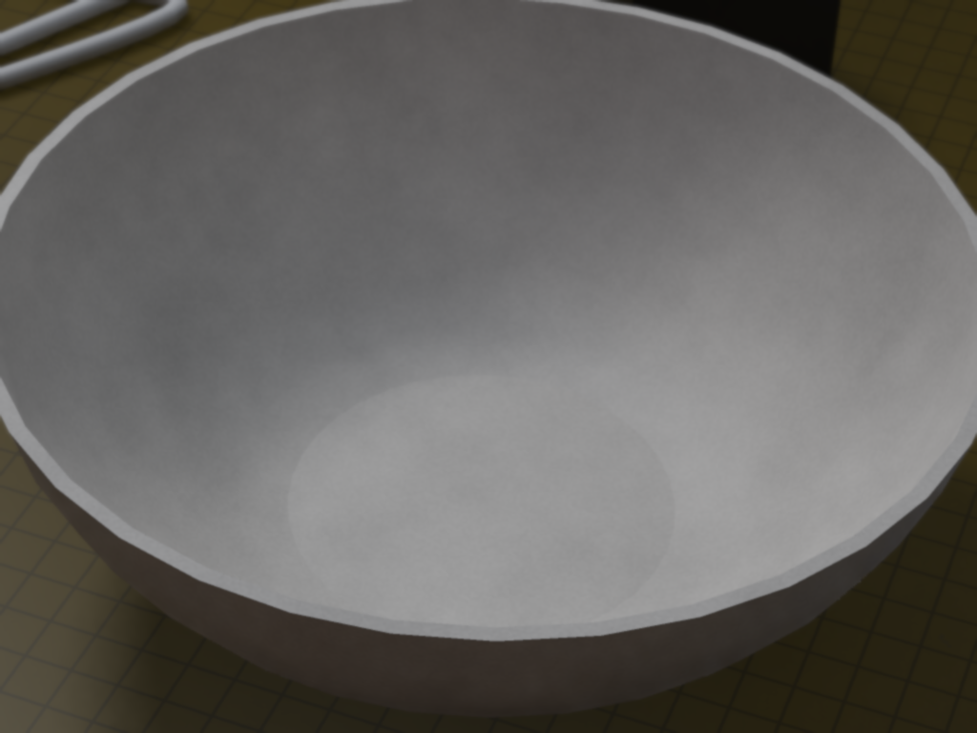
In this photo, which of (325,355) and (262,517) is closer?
(262,517)

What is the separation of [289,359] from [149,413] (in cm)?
4.1

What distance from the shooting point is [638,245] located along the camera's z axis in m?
0.555

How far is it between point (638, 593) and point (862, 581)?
1.83 inches

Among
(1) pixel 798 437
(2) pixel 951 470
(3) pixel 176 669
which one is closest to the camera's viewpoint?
(2) pixel 951 470

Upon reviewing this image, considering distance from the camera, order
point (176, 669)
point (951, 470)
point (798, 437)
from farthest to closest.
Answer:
point (798, 437) → point (176, 669) → point (951, 470)

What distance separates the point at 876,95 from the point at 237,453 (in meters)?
0.208

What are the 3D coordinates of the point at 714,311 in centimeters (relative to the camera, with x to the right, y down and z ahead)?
(4.8, -1.2, 54.5)

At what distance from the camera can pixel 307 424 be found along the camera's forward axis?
534 mm

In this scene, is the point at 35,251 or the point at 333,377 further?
the point at 333,377

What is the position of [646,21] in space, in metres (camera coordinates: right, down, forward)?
(0.034, -0.074, 0.546)

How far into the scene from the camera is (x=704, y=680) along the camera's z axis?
0.488 m

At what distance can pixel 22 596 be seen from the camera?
500mm

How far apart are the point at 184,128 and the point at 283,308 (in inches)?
1.73

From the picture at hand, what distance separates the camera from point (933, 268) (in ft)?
1.649

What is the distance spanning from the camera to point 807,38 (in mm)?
601

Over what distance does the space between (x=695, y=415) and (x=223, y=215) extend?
108mm

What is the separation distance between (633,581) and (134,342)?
0.112m

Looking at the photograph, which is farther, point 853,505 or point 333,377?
point 333,377

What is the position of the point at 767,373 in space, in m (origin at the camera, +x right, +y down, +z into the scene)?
(0.058, 0.001, 0.532)

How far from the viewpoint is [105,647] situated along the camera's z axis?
49.0 centimetres

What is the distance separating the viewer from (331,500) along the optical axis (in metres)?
0.517

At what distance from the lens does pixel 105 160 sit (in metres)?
0.519
